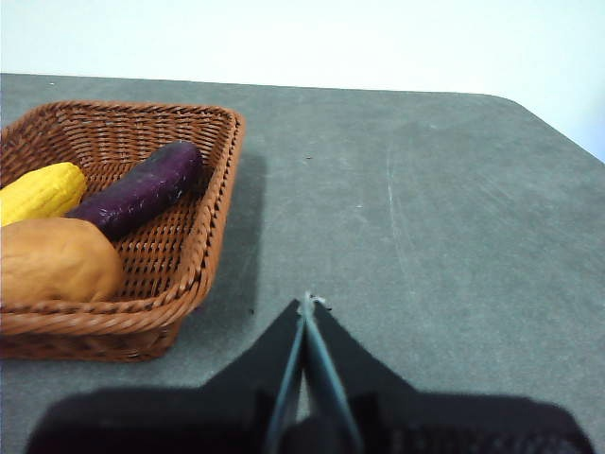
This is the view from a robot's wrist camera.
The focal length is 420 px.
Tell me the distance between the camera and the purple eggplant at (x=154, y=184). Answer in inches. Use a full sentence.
As far as I can tell, the purple eggplant at (x=154, y=184) is 13.0 inches from the camera.
